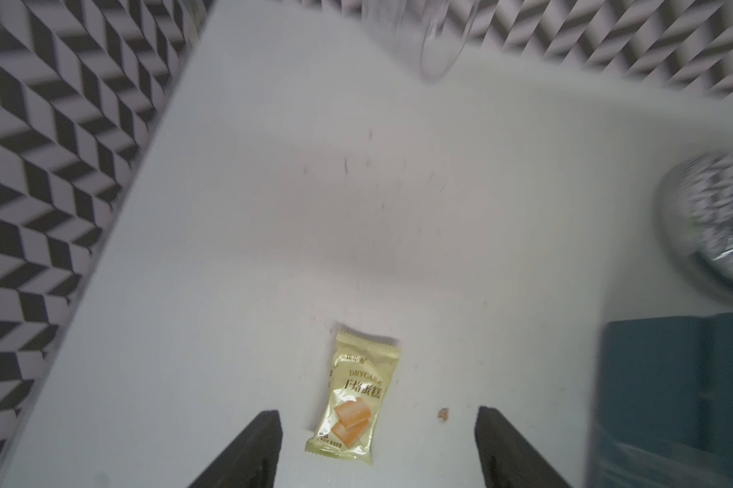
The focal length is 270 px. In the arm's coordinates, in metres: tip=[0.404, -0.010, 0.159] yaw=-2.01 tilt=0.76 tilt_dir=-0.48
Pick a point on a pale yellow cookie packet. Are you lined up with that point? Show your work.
Pale yellow cookie packet: pixel (353, 393)
Spot straight below the gripper: (344, 362)
Error right in the picture: about 0.007 m
Error up in the picture: about -0.024 m
Picture right, in the arm's axes = (cos(yaw), sin(yaw)) = (cos(-2.01), sin(-2.01)) = (-0.425, -0.905)
Picture up, in the arm's axes = (-sin(yaw), cos(yaw)) = (0.905, -0.425)
Move = error right * picture right + error up * picture up = 0.007 * (-0.425, -0.905) + (-0.024) * (0.905, -0.425) = (-0.025, 0.004) m
Target = tip + move = (0.404, -0.010) + (-0.025, 0.004) = (0.379, -0.006) m
Length of the move = sqrt((-0.025)^2 + 0.004^2) = 0.025 m
Lined up (within 0.02 m)? 0.025 >= 0.02, so no
